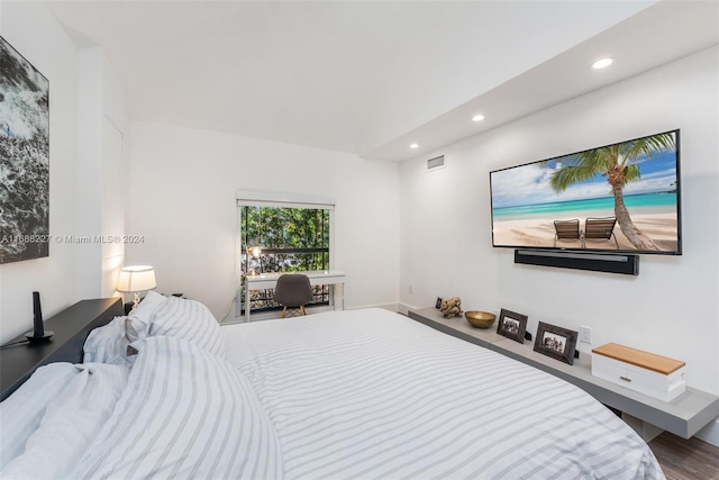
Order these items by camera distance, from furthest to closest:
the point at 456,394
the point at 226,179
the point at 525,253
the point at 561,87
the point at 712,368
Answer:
the point at 226,179 > the point at 525,253 > the point at 561,87 > the point at 712,368 > the point at 456,394

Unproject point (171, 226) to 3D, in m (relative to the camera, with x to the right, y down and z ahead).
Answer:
(-2.14, -0.15, 3.45)

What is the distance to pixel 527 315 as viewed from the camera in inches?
116

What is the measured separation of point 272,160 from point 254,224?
2.89 feet

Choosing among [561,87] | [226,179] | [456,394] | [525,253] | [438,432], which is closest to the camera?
[438,432]

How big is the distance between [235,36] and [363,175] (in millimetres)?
2441

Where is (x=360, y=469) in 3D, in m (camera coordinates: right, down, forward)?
(0.00, 0.64, 0.85)

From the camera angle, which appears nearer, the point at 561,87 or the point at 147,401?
the point at 147,401

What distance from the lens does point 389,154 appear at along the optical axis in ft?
14.4

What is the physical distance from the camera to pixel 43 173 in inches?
59.4

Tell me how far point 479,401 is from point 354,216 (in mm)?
3589

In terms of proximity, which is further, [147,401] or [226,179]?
[226,179]

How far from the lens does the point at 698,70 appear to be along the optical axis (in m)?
1.94

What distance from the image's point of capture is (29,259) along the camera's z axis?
4.51 feet

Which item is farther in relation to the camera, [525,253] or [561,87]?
[525,253]

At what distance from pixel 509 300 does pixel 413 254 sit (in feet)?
5.40

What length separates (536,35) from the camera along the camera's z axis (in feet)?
6.89

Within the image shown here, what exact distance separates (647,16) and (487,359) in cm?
203

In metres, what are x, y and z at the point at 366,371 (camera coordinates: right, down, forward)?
(0.03, 0.60, 1.39)

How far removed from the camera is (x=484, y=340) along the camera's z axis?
8.89 ft

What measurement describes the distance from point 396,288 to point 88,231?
3.82 m

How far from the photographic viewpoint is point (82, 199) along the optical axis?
2.00 metres

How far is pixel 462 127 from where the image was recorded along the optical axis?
3.27 meters
